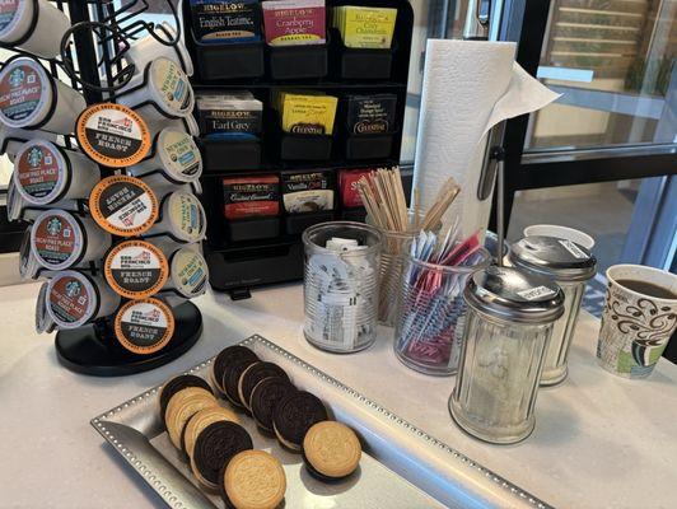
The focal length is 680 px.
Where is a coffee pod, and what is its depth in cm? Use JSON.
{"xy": [64, 242], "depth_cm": 53.9}
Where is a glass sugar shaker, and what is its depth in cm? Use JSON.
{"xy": [503, 353], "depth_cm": 51.9}
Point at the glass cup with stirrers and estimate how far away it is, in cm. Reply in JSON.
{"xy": [398, 227], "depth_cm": 65.1}
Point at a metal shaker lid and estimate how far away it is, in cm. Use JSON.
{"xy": [514, 295], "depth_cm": 49.2}
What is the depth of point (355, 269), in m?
0.605
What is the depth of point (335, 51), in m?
0.689
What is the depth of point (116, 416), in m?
0.518
